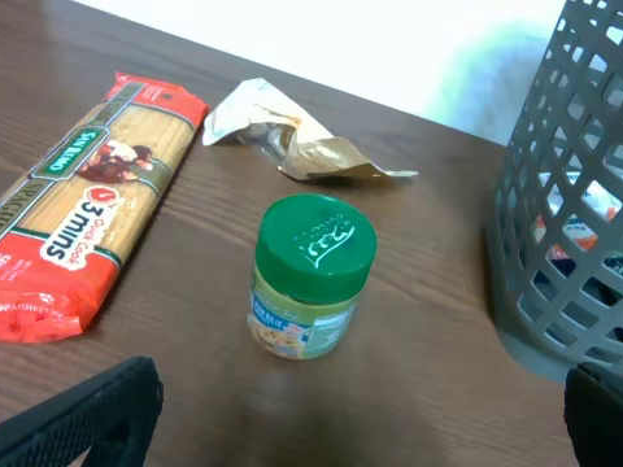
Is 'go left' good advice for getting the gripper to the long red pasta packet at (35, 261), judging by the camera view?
yes
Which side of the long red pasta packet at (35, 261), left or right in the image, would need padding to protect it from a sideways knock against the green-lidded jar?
right
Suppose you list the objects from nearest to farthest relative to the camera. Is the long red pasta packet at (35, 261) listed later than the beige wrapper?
no
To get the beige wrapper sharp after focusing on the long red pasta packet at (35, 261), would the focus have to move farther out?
yes
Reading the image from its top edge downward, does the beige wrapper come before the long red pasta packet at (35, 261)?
yes
